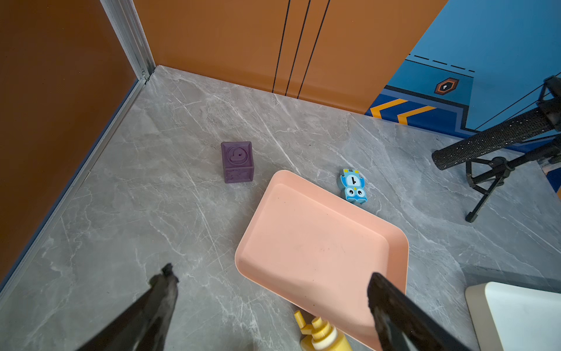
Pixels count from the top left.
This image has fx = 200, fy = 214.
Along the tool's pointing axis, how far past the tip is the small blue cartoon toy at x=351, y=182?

29.6 cm in the pointing direction.

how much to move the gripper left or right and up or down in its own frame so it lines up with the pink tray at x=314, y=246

The in-plane displacement from the gripper axis to the pink tray at x=314, y=246 amounts to 7.2 cm right and 18.5 cm down.

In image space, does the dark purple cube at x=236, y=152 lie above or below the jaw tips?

In the picture, the dark purple cube at x=236, y=152 is above the jaw tips.

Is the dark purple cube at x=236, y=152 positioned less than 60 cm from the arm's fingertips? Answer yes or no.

yes

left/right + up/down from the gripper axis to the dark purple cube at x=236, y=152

It's 6.9 cm left and 4.3 cm down in the gripper's frame.

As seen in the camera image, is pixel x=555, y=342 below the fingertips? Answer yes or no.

Yes.

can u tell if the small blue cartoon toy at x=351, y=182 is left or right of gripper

Looks like right.

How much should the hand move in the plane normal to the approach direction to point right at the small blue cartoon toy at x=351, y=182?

You'd move 16.1 cm right and 11.4 cm down.

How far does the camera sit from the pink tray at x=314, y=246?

35.6 cm or so.

